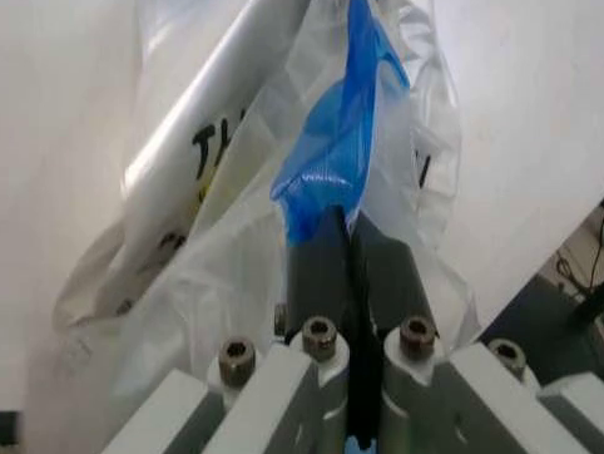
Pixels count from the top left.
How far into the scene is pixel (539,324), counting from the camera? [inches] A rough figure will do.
Close to 46 inches.
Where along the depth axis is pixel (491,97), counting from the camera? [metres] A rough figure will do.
Roughly 0.41 metres from the viewpoint.
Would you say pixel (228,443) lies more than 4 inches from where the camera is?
no
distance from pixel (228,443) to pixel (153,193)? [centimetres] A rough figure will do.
The distance is about 20 centimetres.
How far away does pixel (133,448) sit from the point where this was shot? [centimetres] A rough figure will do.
Depth: 7 centimetres.
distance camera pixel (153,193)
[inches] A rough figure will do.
10 inches or so.
